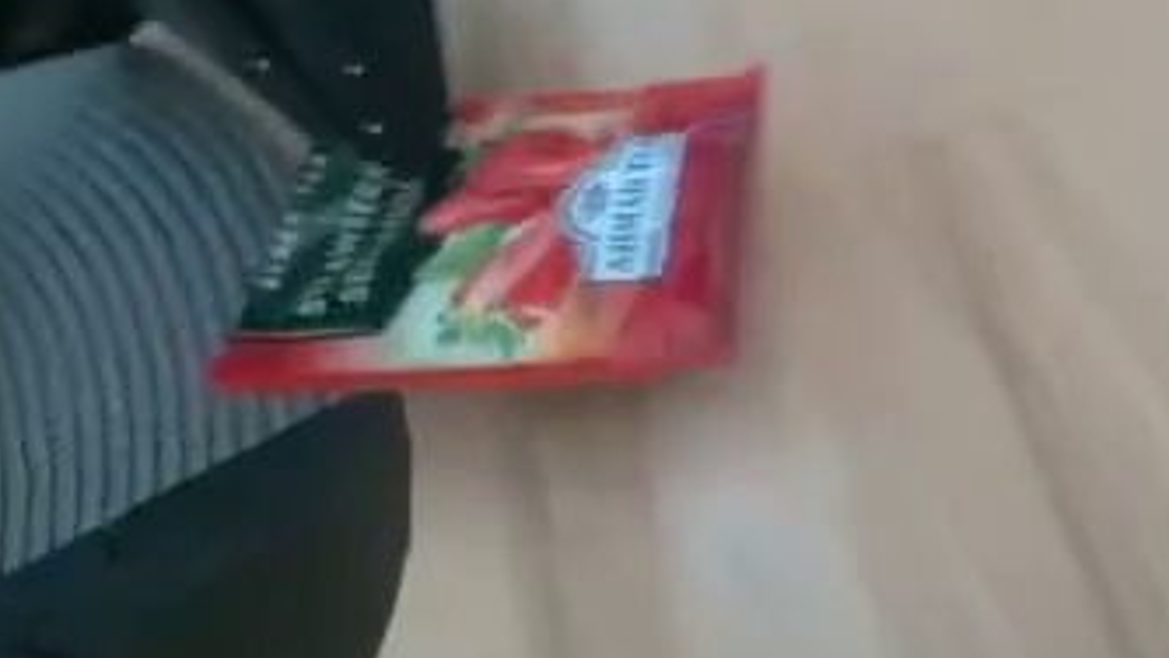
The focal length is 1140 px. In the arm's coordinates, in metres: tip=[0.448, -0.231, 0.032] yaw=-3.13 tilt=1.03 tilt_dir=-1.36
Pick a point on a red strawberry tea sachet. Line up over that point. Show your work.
Red strawberry tea sachet: at (544, 278)
Going straight down, the gripper lands at: (874, 540)
Gap right in the picture ~ -0.040 m
Gap up in the picture ~ 0.036 m
Picture right, in the arm's axes = (cos(yaw), sin(yaw)) = (cos(-3.13), sin(-3.13)) = (-1.000, -0.012)
Picture up, in the arm's axes = (-sin(yaw), cos(yaw)) = (0.012, -1.000)
Move = gap right * picture right + gap up * picture up = -0.040 * (-1.000, -0.012) + 0.036 * (0.012, -1.000) = (0.040, -0.036) m
Target = tip + move = (0.448, -0.231) + (0.040, -0.036) = (0.488, -0.267) m
Length of the move = sqrt(0.040**2 + (-0.036)**2) = 0.054 m
Lined up before the move (within 0.02 m)? 0.054 >= 0.02, so no
